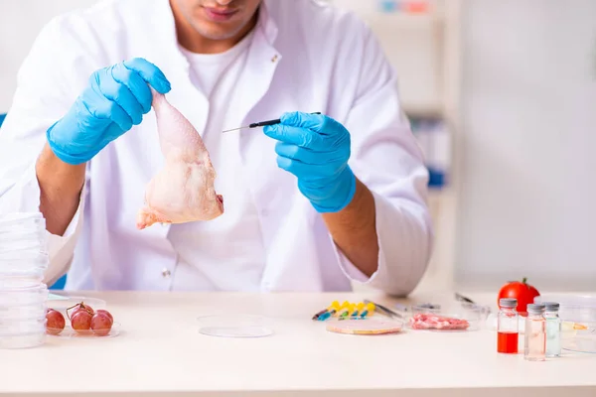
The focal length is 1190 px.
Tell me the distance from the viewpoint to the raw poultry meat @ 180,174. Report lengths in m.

1.49 m.

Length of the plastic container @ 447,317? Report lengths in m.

0.10 m.

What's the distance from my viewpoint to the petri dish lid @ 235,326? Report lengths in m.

1.47 m.

